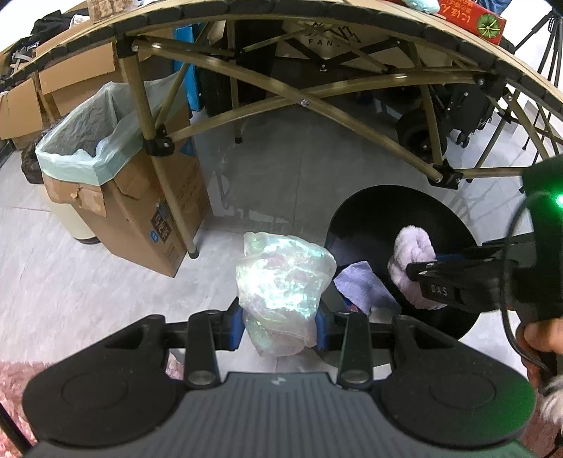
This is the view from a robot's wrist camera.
point (295, 186) depth (from camera): 27.5 in
point (303, 265) → point (220, 384) length: 2.8 in
point (426, 220) camera depth: 13.6 in
straight-line distance point (189, 302) to point (441, 208): 19.3 in
direct distance point (328, 77)–point (426, 220): 40.8 in
point (328, 77) z-depth: 42.4 in
point (441, 208) to point (220, 384) depth separation: 10.1 in
